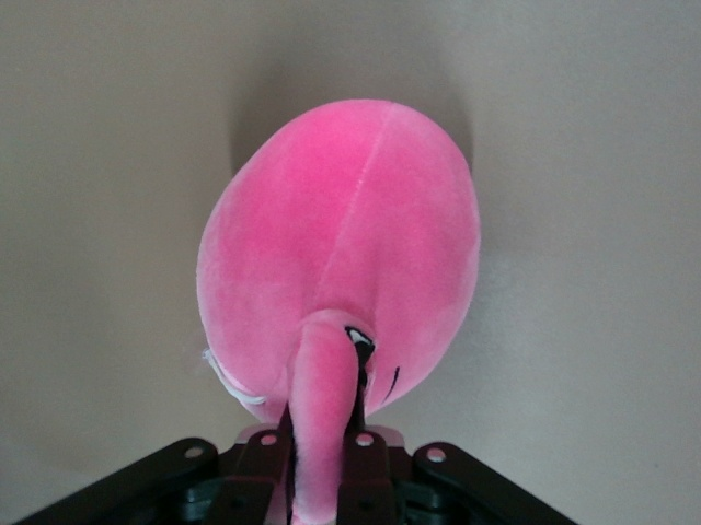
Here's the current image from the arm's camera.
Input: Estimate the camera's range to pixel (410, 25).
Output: The depth is 21.9 cm.
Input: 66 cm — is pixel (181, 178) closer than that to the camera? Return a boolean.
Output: True
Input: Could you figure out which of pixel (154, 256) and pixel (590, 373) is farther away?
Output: Pixel (154, 256) is farther.
